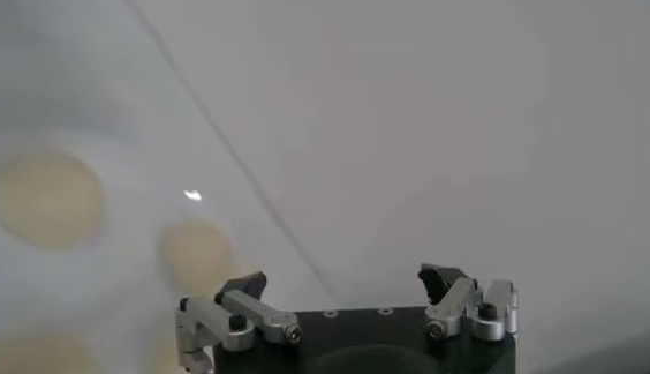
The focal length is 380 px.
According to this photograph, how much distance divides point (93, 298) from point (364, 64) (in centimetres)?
42.4

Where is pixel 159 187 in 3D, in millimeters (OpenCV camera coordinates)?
(-195, 1, 447)

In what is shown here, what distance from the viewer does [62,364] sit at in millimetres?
269

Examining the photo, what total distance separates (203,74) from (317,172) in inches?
9.49

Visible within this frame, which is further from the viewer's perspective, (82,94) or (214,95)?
(214,95)

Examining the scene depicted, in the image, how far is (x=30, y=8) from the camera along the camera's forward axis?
44.3 centimetres

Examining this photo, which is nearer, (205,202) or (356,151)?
(205,202)

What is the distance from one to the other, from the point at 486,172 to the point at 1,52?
584 millimetres

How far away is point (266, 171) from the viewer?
0.629m

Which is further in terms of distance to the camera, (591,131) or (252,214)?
(252,214)

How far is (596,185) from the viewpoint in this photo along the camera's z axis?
0.498 meters

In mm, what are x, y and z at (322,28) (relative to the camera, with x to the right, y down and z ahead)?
(-4, -223, 535)

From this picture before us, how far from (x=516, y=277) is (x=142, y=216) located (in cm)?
51.8

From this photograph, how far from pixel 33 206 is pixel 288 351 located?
28.8cm

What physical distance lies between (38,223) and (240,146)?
0.349m

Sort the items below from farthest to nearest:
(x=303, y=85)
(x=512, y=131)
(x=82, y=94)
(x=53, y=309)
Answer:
(x=303, y=85), (x=512, y=131), (x=82, y=94), (x=53, y=309)

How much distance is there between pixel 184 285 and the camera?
15.73 inches

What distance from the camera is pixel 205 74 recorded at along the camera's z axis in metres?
0.606

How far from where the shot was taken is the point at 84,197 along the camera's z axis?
13.99 inches

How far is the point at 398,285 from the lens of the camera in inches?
24.67

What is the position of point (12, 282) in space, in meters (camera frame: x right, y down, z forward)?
(-0.226, 0.069, 0.271)

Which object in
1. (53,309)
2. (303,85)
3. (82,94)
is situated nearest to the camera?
(53,309)

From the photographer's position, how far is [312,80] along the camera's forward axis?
0.562m
